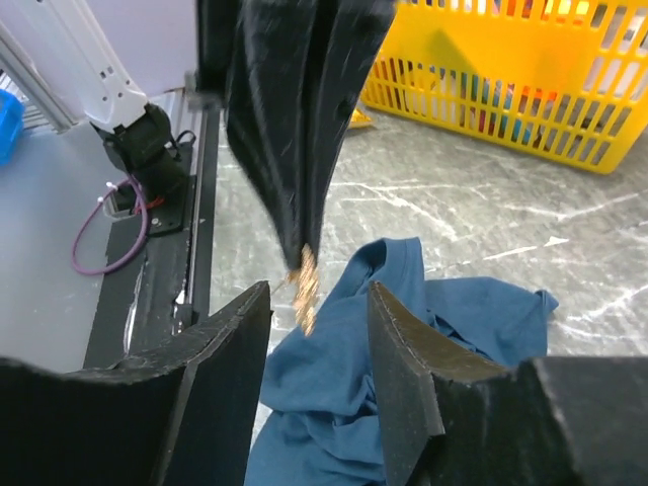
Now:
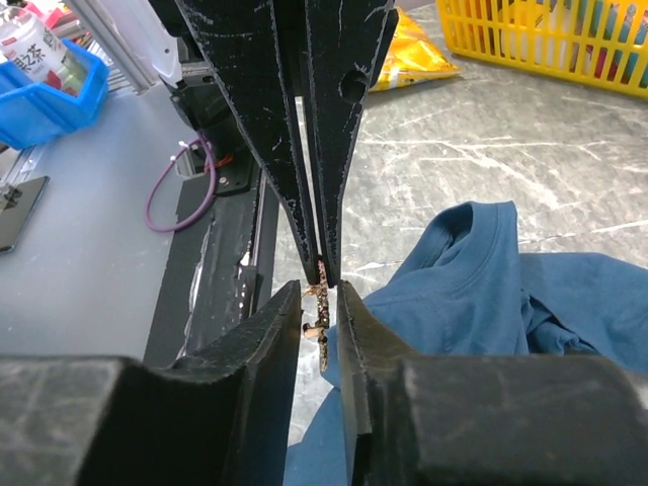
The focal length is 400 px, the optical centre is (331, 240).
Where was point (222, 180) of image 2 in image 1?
[154, 221]
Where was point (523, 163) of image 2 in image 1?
[428, 202]
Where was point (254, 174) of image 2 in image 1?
[187, 215]
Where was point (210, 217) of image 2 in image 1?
[142, 257]
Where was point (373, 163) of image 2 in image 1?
hidden
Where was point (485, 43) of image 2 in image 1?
[392, 99]
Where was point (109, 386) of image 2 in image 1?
on the gripper
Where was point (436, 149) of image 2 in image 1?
[355, 190]
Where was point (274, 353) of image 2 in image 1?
on the gripper
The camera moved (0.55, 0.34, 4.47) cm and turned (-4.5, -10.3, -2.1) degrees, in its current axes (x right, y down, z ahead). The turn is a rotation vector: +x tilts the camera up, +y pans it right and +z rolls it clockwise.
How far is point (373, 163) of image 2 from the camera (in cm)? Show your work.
Match in image 1: hidden, so can't triangulate
Depth ≈ 51.1 cm
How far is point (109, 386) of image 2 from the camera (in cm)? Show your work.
Match in image 1: it moves with the camera, so can't triangulate
Depth ≈ 3.2 cm
